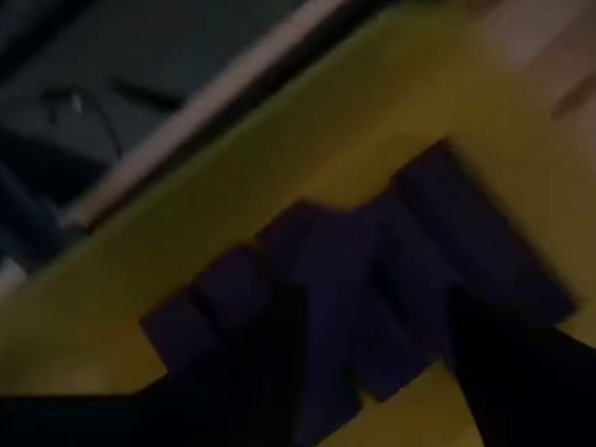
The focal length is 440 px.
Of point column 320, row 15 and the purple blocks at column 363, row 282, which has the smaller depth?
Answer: The purple blocks at column 363, row 282.
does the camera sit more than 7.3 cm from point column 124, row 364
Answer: yes
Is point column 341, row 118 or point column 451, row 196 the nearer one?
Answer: point column 451, row 196
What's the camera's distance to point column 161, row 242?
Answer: Point column 161, row 242 sits about 15.5 cm away.
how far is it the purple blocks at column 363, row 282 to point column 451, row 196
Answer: approx 4.3 cm
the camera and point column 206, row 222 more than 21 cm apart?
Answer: no
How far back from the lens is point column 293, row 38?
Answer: Roughly 16.2 cm.
